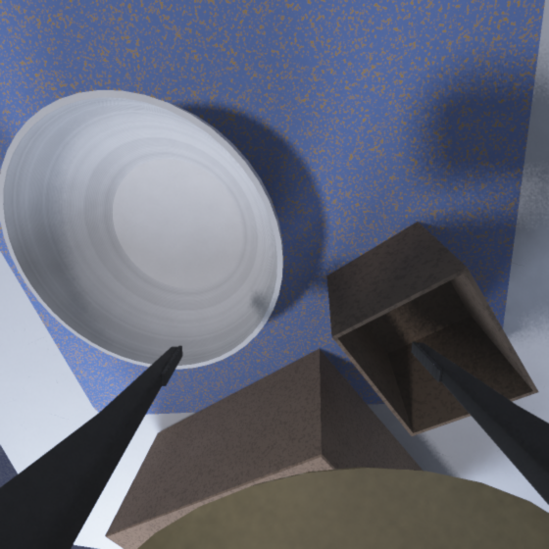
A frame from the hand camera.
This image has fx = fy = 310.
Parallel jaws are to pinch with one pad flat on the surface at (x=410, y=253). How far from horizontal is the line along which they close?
0 degrees.

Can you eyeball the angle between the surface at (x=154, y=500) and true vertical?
0 degrees.

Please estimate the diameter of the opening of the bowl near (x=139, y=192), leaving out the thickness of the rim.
147 millimeters.

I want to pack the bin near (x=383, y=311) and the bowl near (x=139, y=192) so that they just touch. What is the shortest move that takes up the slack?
31 millimeters.

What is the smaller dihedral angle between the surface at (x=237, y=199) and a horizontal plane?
39 degrees.

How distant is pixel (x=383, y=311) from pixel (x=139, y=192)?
165 millimeters.

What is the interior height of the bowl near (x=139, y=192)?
49 millimeters.

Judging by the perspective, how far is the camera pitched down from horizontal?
64 degrees.

